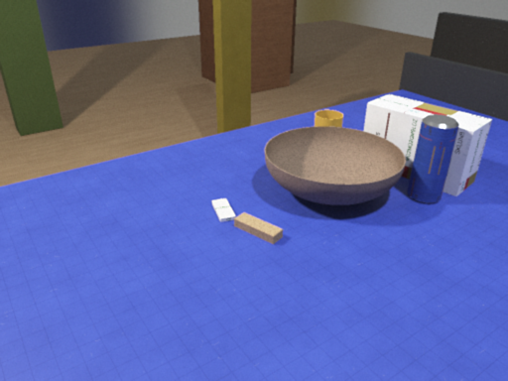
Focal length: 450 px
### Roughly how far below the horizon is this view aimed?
roughly 29 deg

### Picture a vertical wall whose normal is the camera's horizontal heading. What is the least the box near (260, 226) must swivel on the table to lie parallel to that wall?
roughly 39 deg

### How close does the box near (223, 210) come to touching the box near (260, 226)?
roughly 0.01m

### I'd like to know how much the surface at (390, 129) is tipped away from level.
roughly 90 deg

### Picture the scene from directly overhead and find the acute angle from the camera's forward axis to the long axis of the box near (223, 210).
roughly 18 deg

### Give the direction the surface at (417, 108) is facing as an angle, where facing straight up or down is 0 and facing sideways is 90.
roughly 0 deg

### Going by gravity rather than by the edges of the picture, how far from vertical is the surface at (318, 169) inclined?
roughly 64 deg

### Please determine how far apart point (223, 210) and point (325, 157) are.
roughly 0.24m

